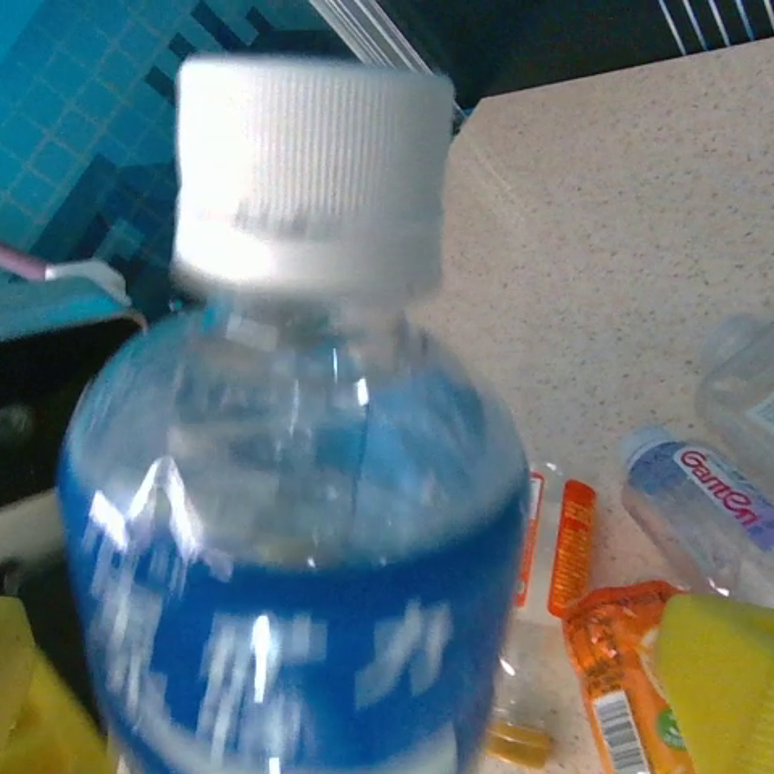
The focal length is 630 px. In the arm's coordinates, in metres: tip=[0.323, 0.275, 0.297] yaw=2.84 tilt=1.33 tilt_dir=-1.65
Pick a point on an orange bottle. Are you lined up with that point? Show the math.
Orange bottle: pixel (621, 679)
Where the gripper would land if lowered straight down: (342, 627)
Offset right in the image: about -0.036 m (measured parallel to the ground, though from here the point appears right of the landing spot)
Offset up in the image: about 0.063 m (measured parallel to the ground, though from here the point appears below the landing spot)
Image right, in the arm's axes = (cos(yaw), sin(yaw)) = (cos(2.84), sin(2.84)) = (-0.955, 0.297)
Image up, in the arm's axes = (-sin(yaw), cos(yaw)) = (-0.297, -0.955)
Move = offset right * image right + offset up * image up = -0.036 * (-0.955, 0.297) + 0.063 * (-0.297, -0.955) = (0.016, -0.071) m
Target = tip + move = (0.323, 0.275) + (0.016, -0.071) = (0.339, 0.204) m
Distance to move = sqrt(0.016^2 + (-0.071)^2) = 0.073 m
Lined up (within 0.02 m)? 0.073 >= 0.02, so no
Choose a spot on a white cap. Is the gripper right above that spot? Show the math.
White cap: pixel (307, 170)
Where the gripper would land if lowered straight down: (342, 627)
Offset right in the image: about 0.040 m (measured parallel to the ground, though from here the point appears left of the landing spot)
Offset up in the image: about 0.015 m
Image right, in the arm's axes = (cos(yaw), sin(yaw)) = (cos(2.84), sin(2.84)) = (-0.955, 0.297)
Image up, in the arm's axes = (-sin(yaw), cos(yaw)) = (-0.297, -0.955)
Move = offset right * image right + offset up * image up = 0.040 * (-0.955, 0.297) + 0.015 * (-0.297, -0.955) = (-0.043, -0.002) m
Target = tip + move = (0.323, 0.275) + (-0.043, -0.002) = (0.280, 0.273) m
Distance to move = sqrt((-0.043)^2 + (-0.002)^2) = 0.043 m
Lined up (within 0.02 m)? 0.043 >= 0.02, so no
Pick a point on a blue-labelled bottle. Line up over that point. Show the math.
Blue-labelled bottle: pixel (710, 492)
Where the gripper would land if lowered straight down: (342, 627)
Offset right in the image: about 0.029 m
Offset up in the image: about 0.133 m
Image right, in the arm's axes = (cos(yaw), sin(yaw)) = (cos(2.84), sin(2.84)) = (-0.955, 0.297)
Image up, in the arm's axes = (-sin(yaw), cos(yaw)) = (-0.297, -0.955)
Move = offset right * image right + offset up * image up = 0.029 * (-0.955, 0.297) + 0.133 * (-0.297, -0.955) = (-0.067, -0.118) m
Target = tip + move = (0.323, 0.275) + (-0.067, -0.118) = (0.256, 0.157) m
Distance to move = sqrt((-0.067)^2 + (-0.118)^2) = 0.136 m
Lined up before moving (within 0.02 m)? 0.136 >= 0.02, so no
